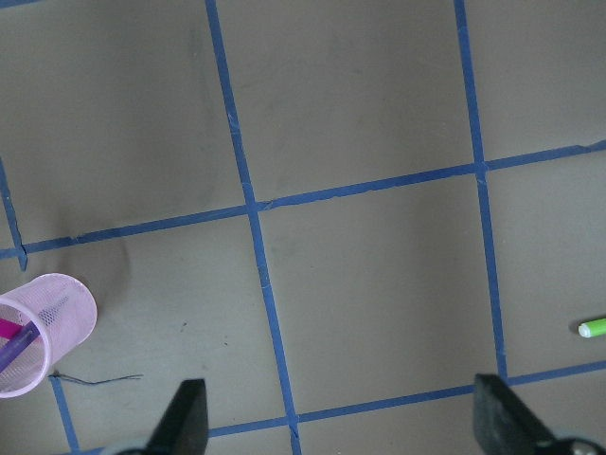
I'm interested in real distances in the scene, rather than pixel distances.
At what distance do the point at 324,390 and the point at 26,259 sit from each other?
0.346 metres

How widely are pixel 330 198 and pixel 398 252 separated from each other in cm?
9.2

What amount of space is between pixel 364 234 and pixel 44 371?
318 millimetres

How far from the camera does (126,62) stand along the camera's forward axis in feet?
1.406

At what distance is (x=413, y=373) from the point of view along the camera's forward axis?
0.482 meters

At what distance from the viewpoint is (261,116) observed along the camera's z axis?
439mm

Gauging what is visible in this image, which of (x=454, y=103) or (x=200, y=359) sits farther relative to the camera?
(x=200, y=359)

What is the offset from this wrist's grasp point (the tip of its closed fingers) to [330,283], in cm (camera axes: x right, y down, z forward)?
(1.3, 0.3, 30.6)

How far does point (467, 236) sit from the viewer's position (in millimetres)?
461

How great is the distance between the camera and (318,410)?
1.597ft

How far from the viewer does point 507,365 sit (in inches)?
19.01

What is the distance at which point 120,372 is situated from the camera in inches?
18.73

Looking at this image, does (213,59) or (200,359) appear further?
(200,359)

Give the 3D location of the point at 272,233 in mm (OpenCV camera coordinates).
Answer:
(-38, 9, 456)

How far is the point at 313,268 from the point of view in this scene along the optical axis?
46.3 cm

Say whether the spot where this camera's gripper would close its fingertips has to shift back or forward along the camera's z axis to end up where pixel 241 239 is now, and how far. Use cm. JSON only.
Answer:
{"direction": "forward", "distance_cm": 29.7}

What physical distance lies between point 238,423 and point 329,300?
0.174 m

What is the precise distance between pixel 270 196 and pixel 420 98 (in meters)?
0.181

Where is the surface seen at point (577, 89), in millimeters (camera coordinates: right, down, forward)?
(271, -136, 440)

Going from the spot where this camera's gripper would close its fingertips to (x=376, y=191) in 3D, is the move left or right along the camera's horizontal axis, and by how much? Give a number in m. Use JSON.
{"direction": "right", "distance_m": 0.059}

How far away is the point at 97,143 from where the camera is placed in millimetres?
439

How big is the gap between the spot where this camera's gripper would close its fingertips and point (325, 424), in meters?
0.368

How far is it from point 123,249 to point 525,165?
1.394 ft

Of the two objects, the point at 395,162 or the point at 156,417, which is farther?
the point at 156,417

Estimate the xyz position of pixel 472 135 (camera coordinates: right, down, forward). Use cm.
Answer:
(16.7, -9.1, 44.5)
